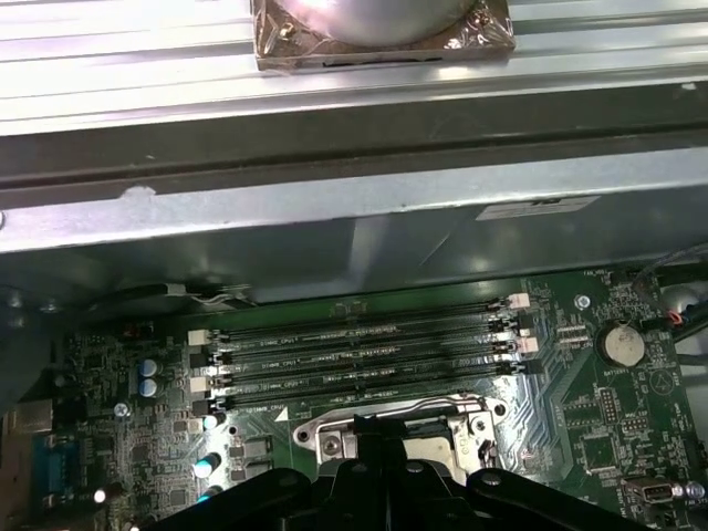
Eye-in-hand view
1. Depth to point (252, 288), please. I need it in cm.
18.8
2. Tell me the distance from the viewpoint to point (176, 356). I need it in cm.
21.1
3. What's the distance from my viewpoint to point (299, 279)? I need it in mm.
180
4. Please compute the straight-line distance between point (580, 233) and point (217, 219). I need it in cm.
12.8
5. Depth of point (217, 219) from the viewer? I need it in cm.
6.9
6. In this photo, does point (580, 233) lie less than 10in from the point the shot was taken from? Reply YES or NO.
YES
